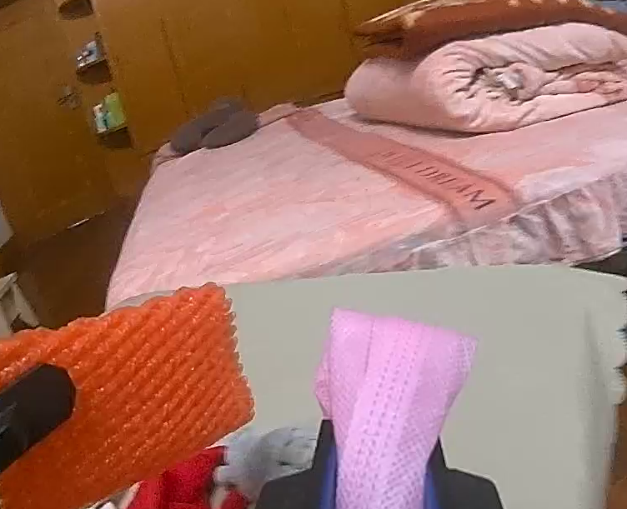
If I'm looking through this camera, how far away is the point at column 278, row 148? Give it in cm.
150.8 centimeters
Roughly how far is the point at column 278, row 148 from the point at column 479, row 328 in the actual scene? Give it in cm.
120.4 centimeters
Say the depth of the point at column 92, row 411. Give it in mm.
144 millimeters
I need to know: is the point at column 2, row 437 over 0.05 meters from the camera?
yes
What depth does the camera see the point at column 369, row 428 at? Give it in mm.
102 millimeters
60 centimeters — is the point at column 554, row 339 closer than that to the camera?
yes
